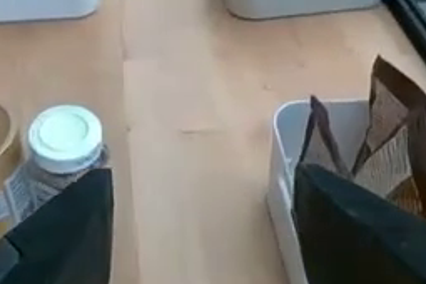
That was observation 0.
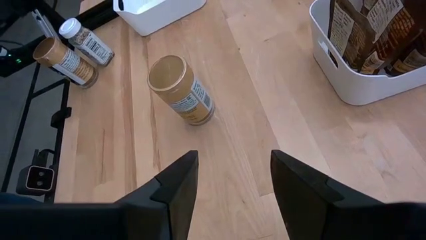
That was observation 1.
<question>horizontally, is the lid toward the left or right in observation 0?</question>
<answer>left</answer>
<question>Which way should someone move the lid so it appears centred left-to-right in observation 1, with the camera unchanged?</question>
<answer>right</answer>
